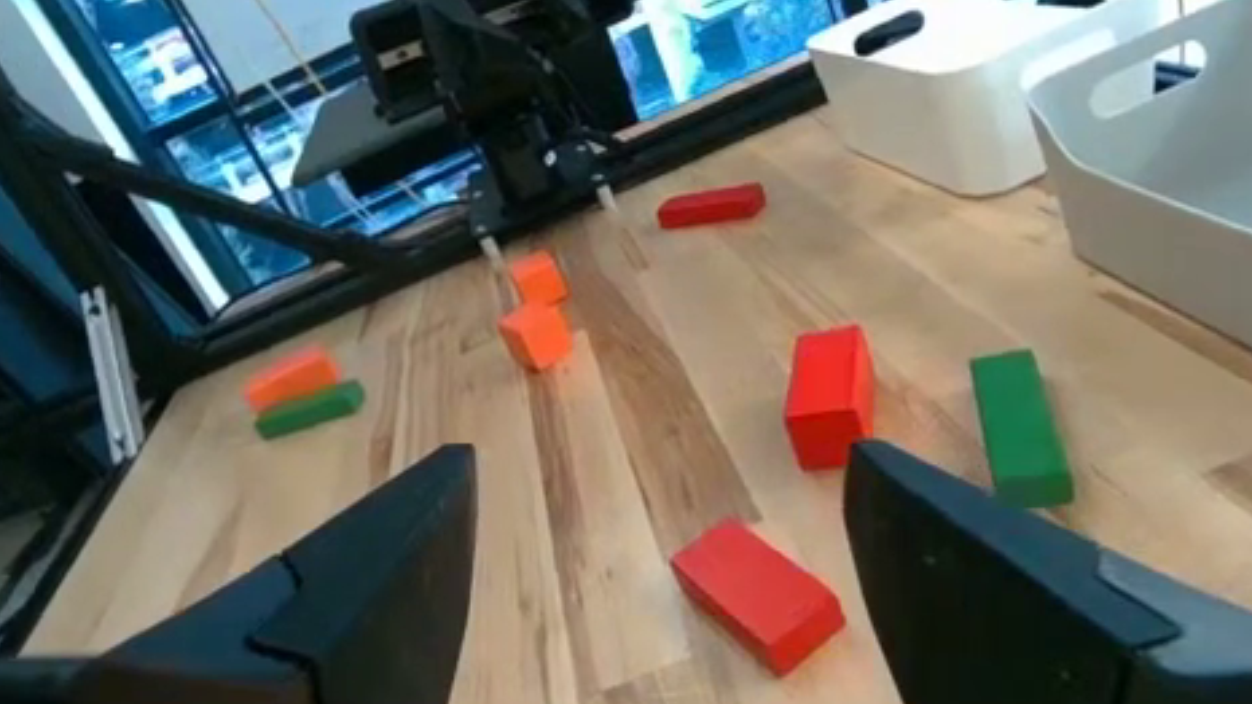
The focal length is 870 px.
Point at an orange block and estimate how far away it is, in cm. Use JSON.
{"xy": [307, 374], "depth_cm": 61.4}
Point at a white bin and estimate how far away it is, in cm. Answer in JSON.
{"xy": [1245, 189], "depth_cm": 40.6}
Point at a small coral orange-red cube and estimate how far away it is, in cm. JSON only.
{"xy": [538, 280], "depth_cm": 60.8}
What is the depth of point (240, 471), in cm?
57.4
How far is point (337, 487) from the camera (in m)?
0.51
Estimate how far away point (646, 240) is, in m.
0.64
